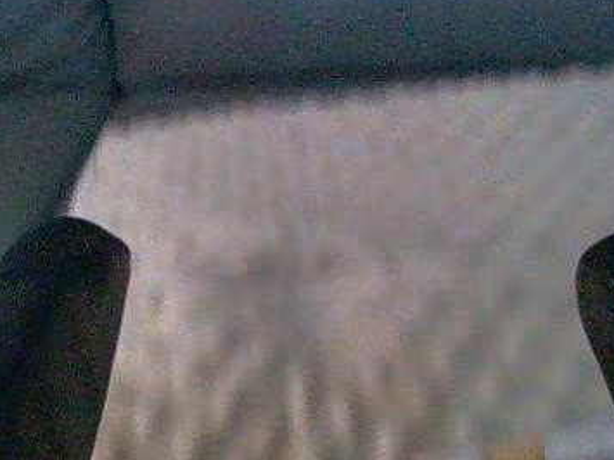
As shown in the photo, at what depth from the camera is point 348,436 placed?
0.760ft

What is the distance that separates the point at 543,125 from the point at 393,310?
170mm

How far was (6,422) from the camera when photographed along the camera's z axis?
63mm

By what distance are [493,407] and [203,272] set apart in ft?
0.389

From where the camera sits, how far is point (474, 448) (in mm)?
233

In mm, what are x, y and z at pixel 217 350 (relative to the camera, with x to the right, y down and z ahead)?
(-31, 41, 242)

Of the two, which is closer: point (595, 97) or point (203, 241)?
point (203, 241)

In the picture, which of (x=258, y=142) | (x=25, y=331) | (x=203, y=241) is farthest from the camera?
(x=258, y=142)

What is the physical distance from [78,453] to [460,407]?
17.9 cm

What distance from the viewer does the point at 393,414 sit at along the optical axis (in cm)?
23.7

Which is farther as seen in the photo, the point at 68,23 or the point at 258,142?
the point at 68,23

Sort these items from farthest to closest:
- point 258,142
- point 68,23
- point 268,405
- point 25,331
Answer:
1. point 68,23
2. point 258,142
3. point 268,405
4. point 25,331

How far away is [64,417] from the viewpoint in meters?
0.077

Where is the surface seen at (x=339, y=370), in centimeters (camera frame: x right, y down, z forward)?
(1.1, 4.9, 24.4)

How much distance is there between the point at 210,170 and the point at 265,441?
6.59 inches

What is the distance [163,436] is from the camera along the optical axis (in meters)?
0.226

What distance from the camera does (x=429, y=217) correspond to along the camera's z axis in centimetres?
31.4

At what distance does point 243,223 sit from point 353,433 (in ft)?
0.369

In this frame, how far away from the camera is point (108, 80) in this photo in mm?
633

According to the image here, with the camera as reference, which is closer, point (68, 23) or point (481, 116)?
point (481, 116)

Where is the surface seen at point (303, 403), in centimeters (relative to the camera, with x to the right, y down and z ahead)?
(-0.1, 5.8, 23.4)

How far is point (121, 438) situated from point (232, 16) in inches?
17.56

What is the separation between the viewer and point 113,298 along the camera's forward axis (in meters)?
0.099
